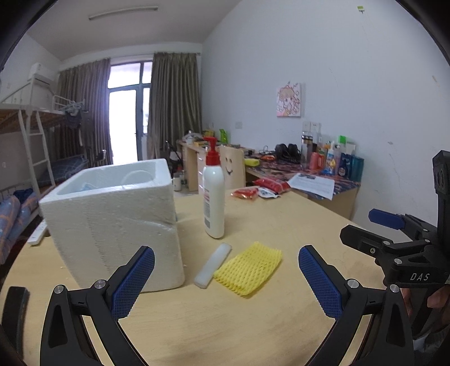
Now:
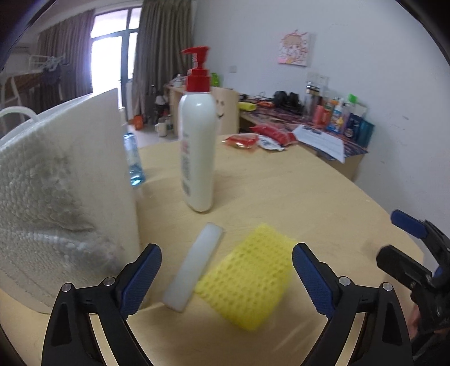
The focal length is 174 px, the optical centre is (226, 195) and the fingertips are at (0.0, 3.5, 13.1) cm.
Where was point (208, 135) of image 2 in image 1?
[221, 190]
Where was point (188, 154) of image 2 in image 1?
[209, 201]
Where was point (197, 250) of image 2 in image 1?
[215, 257]
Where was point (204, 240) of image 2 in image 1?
[219, 252]
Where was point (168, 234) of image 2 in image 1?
[196, 250]
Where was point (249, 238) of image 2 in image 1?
[246, 249]
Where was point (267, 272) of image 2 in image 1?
[257, 265]
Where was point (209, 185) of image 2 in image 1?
[222, 221]
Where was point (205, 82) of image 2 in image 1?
[217, 159]
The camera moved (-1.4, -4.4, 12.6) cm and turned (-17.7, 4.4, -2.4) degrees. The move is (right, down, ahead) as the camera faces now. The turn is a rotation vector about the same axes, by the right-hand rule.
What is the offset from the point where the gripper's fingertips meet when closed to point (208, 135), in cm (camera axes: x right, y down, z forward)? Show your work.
Match in image 1: (221, 190)
Lens distortion: small
Without the rotation = (221, 190) rotated by (17.7, -4.4, 2.4) degrees = (208, 133)
Disparity in y = 133 - 135 = -2 px, too small to triangulate
Depth by eye ≈ 16.4 cm
Right of the camera ≈ -1.7 cm
Down from the camera ≈ -6.0 cm
Offset = (right, down, depth) - fingertips = (-1.7, -6.0, 16.4) - (0.0, 3.5, 13.1) = (-1.7, -9.5, 3.3) cm
Between the fingers? no
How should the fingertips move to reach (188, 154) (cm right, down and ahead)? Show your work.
Match in image 1: (209, 201)
Lens distortion: small
Without the rotation = (209, 201) rotated by (17.7, -4.4, 2.4) degrees = (195, 145)
Disparity in y = 145 - 154 = -9 px, too small to triangulate
Depth by eye ≈ 16.8 cm
Right of the camera ≈ -3.8 cm
Down from the camera ≈ -4.2 cm
Offset = (right, down, depth) - fingertips = (-3.8, -4.2, 16.8) - (0.0, 3.5, 13.1) = (-3.8, -7.7, 3.7) cm
Between the fingers? no
